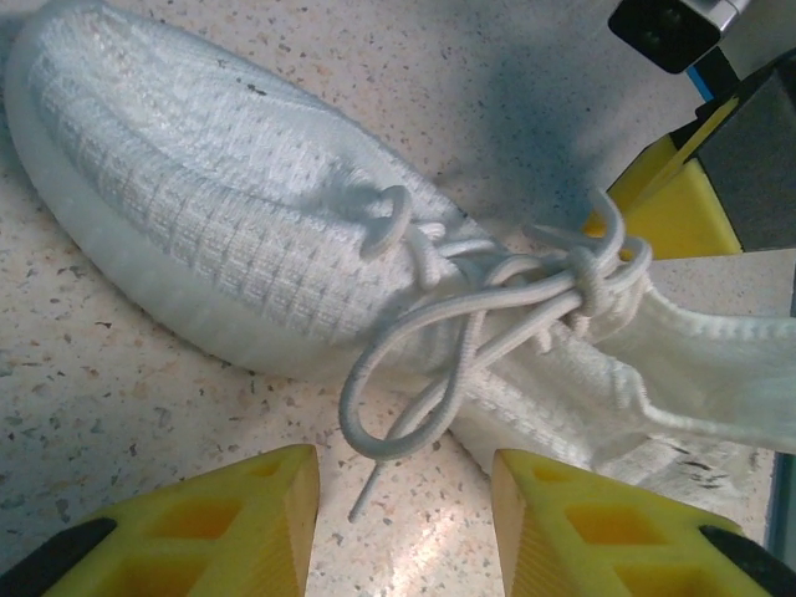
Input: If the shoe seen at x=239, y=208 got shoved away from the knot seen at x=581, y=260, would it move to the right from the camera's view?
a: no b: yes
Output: a
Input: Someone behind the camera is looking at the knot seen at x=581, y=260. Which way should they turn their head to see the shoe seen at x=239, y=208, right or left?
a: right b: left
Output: b
